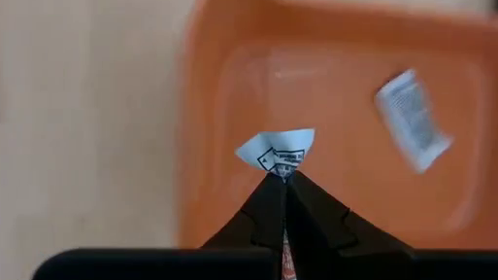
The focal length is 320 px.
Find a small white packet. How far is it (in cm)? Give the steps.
Location: (422, 142)
Endpoints: (390, 81), (434, 159)
Apparent size = sqrt((434 - 390)^2 + (159 - 81)^2) = 90 px
Physical size: about 5.9 cm
Distance from the camera = focal length * physical size / apparent size = 320 * 5.9 / 90 = 21.0 cm
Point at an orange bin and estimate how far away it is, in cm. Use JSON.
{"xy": [293, 58], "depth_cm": 18.6}
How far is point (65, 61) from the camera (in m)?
0.171
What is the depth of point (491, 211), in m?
0.197
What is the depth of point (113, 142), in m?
0.178
